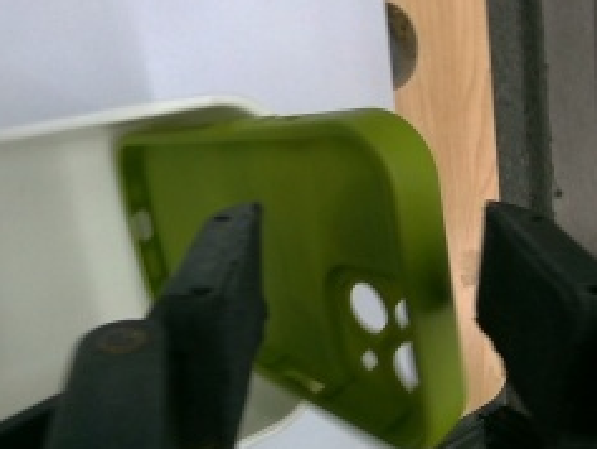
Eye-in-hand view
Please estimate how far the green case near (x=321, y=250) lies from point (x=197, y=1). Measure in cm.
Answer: Approximately 15.3 cm.
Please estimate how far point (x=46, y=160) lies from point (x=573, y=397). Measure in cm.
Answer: Approximately 19.4 cm.
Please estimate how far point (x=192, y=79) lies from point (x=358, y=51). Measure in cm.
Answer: Approximately 8.8 cm.
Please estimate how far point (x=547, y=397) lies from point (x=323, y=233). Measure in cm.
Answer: Approximately 6.0 cm.
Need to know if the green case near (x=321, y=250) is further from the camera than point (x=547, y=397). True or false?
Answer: True.
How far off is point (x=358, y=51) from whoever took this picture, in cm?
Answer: Approximately 27.1 cm.
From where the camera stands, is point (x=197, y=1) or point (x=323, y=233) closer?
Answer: Point (x=323, y=233).
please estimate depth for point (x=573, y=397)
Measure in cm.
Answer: Approximately 7.3 cm.
